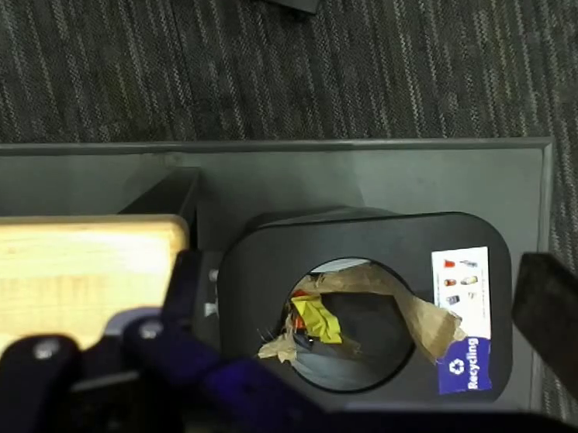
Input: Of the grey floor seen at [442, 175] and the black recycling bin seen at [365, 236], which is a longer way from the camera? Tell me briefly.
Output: The more distant is the grey floor.
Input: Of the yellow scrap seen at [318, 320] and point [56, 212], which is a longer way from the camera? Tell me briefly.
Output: The more distant is point [56, 212].
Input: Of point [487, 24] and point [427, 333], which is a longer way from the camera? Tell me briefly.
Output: The more distant is point [487, 24].
